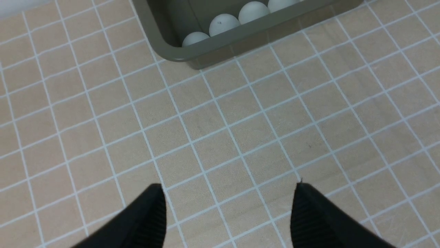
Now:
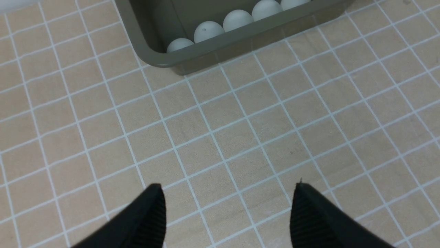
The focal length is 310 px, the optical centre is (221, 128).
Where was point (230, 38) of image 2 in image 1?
[247, 30]
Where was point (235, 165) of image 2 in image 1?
[253, 159]
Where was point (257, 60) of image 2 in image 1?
[273, 52]
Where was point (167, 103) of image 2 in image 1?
[183, 98]
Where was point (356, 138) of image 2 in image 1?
[377, 131]
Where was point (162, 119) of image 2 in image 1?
[178, 114]
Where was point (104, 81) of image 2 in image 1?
[121, 76]
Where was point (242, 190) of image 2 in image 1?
[260, 185]
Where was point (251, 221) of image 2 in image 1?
[269, 216]
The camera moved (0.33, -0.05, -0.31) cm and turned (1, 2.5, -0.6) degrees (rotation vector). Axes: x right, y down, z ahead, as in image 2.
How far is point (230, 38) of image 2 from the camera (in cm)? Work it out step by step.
Match in image 1: (247, 30)
Lens distortion: small
Without the rotation = (247, 30) rotated by (-1, -2.5, 0.6) degrees = (234, 36)
Parallax in x = 234 - 230 = 4 px, too small to triangulate
Depth by eye ≈ 31.1 cm
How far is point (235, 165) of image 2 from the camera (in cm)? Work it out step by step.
Match in image 1: (253, 159)
Lens distortion: small
Without the rotation = (253, 159) rotated by (-1, -2.5, 0.6) degrees = (239, 165)
Parallax in x = 239 - 235 = 4 px, too small to triangulate
Depth by eye ≈ 36.0 cm
